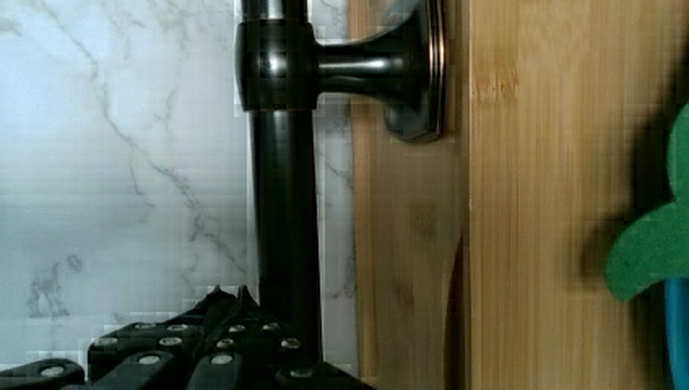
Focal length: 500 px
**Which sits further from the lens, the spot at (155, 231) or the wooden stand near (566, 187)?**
The spot at (155, 231).

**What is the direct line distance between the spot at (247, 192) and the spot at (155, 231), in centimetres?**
4.5 cm.

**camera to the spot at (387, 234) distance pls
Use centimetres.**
20.9 cm.

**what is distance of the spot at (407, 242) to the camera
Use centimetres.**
18.4 cm.

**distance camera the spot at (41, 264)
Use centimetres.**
21.7 cm.

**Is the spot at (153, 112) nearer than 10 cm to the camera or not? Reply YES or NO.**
NO.

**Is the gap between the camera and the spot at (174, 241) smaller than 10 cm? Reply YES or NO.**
NO.

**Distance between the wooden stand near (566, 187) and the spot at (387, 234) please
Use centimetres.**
8.6 cm.

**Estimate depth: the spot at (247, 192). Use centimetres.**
23.7 cm.

